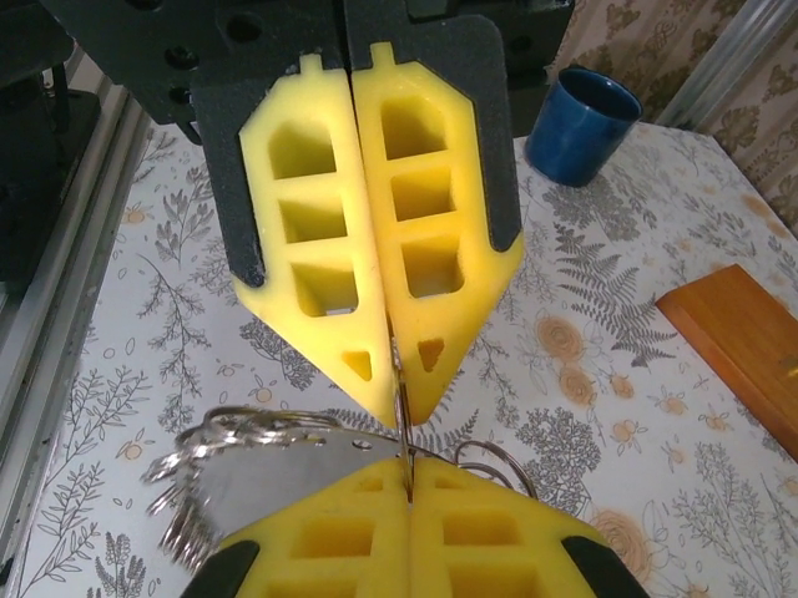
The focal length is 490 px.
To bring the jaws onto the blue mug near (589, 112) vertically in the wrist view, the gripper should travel 1.5 inches up.
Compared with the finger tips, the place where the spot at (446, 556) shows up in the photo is lower.
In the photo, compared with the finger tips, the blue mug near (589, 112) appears higher.
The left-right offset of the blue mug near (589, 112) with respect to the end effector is 6.7 inches to the right.
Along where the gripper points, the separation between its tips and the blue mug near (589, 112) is 15.7 inches.
